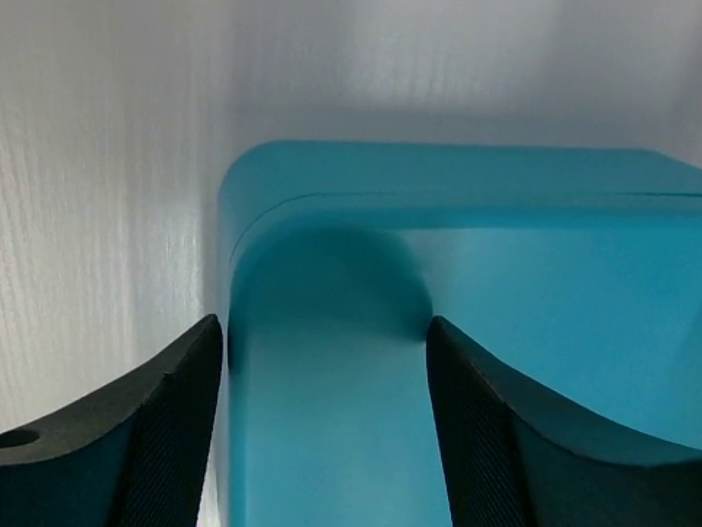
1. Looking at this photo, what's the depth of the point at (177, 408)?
It's roughly 10.0 centimetres from the lens.
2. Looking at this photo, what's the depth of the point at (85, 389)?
It's roughly 19.2 centimetres from the lens.
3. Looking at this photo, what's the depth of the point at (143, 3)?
It's roughly 14.2 centimetres from the lens.
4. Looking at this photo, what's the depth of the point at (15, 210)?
It's roughly 15.8 centimetres from the lens.
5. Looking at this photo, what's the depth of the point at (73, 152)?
It's roughly 15.5 centimetres from the lens.
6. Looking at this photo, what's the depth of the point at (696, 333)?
It's roughly 15.9 centimetres from the lens.
